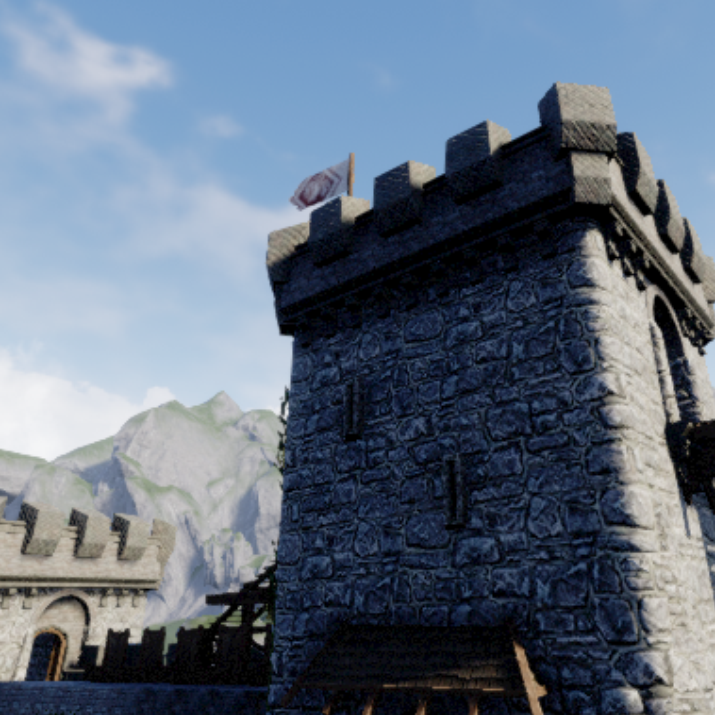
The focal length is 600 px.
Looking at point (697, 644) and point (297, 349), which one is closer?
point (697, 644)

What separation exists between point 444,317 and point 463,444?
3291mm

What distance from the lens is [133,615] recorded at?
113 ft

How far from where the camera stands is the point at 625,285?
13.7m

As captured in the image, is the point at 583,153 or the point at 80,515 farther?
the point at 80,515

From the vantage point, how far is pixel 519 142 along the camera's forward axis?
14361 millimetres

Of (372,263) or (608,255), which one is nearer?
(608,255)

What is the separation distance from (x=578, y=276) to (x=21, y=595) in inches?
1107

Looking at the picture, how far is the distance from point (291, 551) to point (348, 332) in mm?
5945

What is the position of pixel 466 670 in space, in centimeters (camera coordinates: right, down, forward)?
(215, 583, 1163)

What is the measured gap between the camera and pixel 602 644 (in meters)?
10.4

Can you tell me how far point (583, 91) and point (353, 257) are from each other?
300 inches

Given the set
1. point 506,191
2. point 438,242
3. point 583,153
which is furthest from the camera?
point 438,242

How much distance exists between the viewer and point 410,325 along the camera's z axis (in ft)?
51.8

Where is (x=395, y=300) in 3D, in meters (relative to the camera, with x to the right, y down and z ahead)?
(1.12, -1.61, 16.43)

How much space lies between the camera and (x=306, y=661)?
1509 centimetres

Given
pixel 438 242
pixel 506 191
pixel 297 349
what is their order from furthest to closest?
pixel 297 349 > pixel 438 242 > pixel 506 191

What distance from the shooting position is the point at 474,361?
14.0 meters

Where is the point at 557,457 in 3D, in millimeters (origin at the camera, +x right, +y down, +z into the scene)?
(4100, 1990, 11927)

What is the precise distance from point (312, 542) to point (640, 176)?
41.0 ft

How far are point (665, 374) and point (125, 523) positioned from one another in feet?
94.3

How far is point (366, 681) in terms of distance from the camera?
1297 cm

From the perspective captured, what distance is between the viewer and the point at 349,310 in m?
17.3
